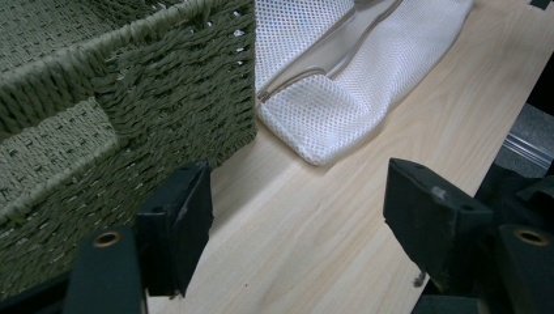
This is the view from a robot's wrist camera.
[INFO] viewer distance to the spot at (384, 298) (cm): 17.0
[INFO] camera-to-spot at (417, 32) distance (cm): 31.7
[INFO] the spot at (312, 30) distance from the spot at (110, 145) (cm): 20.0
